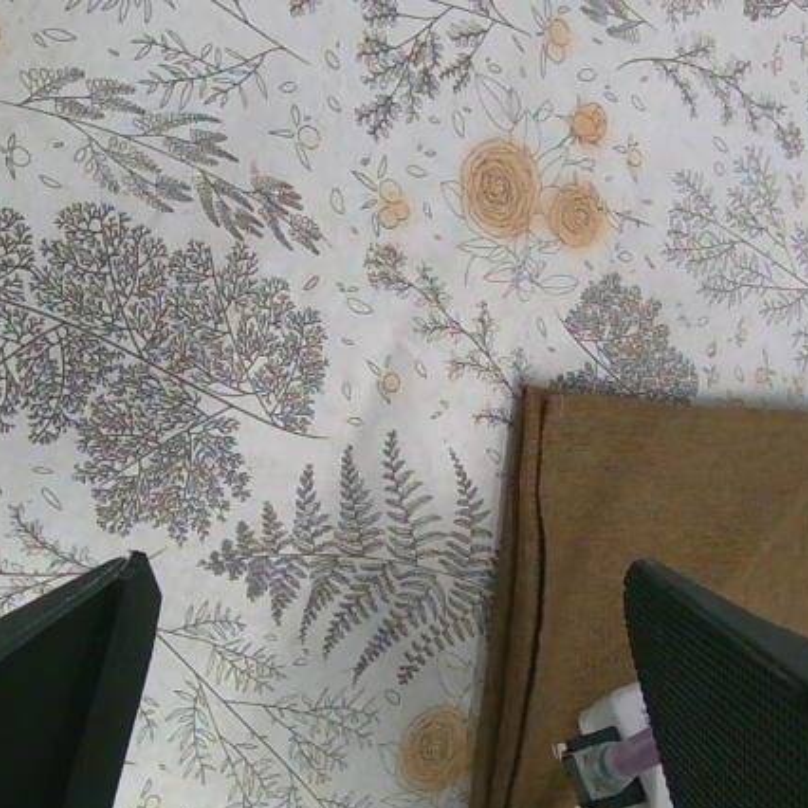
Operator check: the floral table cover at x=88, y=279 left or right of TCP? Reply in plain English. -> From the hand's current position, the floral table cover at x=88, y=279 is to the left.
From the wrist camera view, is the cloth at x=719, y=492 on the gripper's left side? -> nope
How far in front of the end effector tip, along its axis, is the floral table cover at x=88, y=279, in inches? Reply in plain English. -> Along where the gripper points, the separation between its tips and the floral table cover at x=88, y=279 is 5.2 in.
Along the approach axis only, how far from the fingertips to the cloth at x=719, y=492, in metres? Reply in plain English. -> Counting only the direction the gripper points, the cloth at x=719, y=492 is ahead of the jaw tips by 0.165 m.
